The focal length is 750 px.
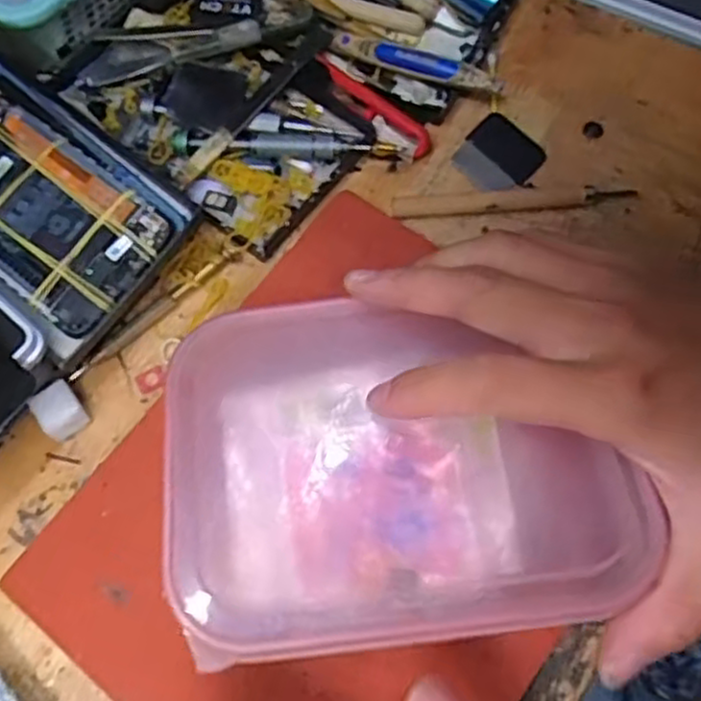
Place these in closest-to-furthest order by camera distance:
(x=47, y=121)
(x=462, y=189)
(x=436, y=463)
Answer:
(x=436, y=463), (x=47, y=121), (x=462, y=189)

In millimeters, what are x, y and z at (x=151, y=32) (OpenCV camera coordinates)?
(-113, -181, 407)

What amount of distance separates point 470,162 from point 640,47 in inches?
4.80

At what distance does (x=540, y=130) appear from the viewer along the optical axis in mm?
404

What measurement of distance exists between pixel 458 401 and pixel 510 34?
262 millimetres

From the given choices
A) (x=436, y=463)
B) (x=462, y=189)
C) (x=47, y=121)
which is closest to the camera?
(x=436, y=463)

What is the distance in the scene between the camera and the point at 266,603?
301mm

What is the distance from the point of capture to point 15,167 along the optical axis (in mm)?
344

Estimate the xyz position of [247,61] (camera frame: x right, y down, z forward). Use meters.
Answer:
(-0.059, -0.164, 0.411)

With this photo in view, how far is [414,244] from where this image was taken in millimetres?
381

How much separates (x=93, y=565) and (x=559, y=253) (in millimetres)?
237

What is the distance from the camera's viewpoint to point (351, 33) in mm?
407

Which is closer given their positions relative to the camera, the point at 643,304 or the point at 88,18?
the point at 643,304

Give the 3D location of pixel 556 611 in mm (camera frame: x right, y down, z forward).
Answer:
(65, 82, 254)

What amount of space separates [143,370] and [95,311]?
0.048 metres

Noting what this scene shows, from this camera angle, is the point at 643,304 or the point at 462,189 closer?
the point at 643,304

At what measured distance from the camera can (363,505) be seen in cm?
31.0

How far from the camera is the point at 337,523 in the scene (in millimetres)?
309

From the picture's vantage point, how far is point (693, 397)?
0.254 meters

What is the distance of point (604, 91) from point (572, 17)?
5.4 cm

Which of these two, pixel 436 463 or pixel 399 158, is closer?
pixel 436 463

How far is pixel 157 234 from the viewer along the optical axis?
33.9 centimetres

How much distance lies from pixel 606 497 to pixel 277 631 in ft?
0.437
